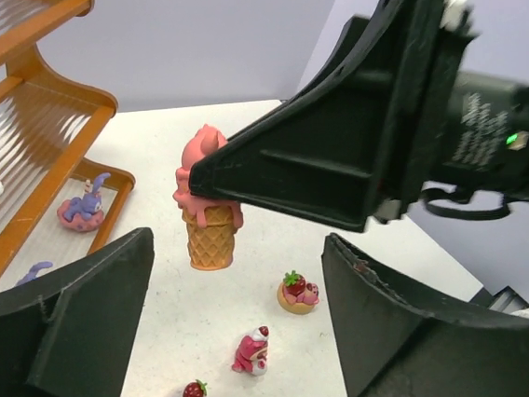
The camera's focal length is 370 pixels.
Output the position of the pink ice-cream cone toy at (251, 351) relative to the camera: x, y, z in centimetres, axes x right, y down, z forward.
[0.4, 18.9, 44.6]

